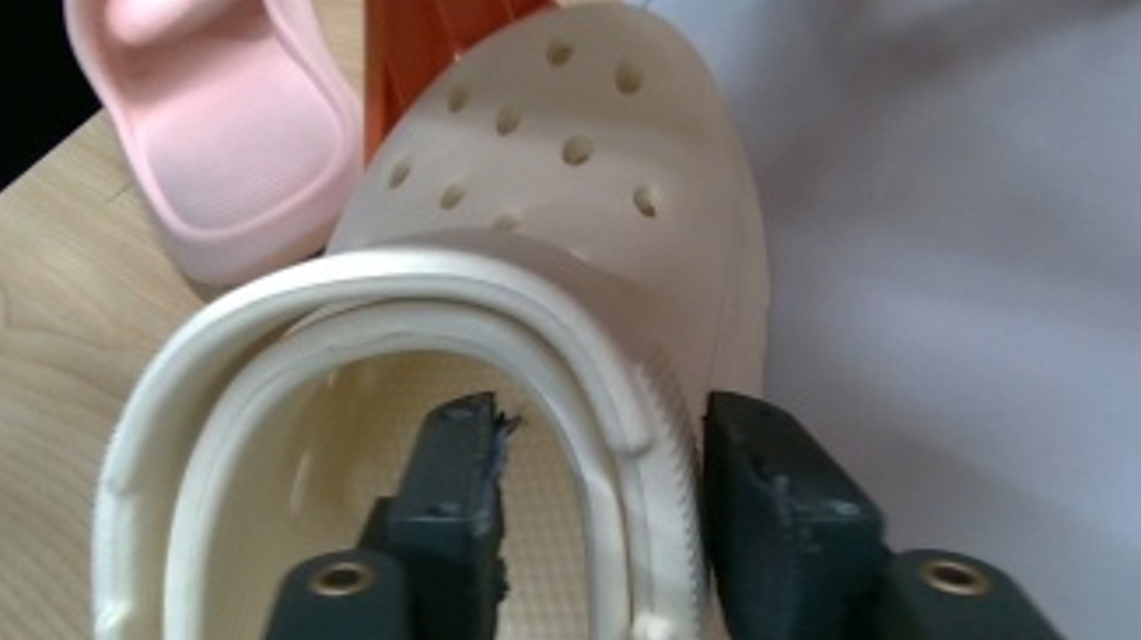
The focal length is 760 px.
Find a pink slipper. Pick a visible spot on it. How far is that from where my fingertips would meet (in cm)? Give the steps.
Where the fingertips would meet: pixel (601, 459), depth ≈ 11.2 cm
Pink slipper: pixel (211, 68), depth ≈ 31.0 cm
Forward = object depth - fingertip depth = 31.0 - 11.2 = 19.8 cm
Right of the fingertips ≈ -14.3 cm
Down from the fingertips ≈ -14.9 cm
Straight-line distance = sqrt(forward^2 + right^2 + down^2) = sqrt(19.8^2 + (-14.3)^2 + (-14.9)^2) = 28.6 cm
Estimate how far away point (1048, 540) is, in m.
0.155
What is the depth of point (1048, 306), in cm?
18.4
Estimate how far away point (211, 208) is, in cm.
26.2
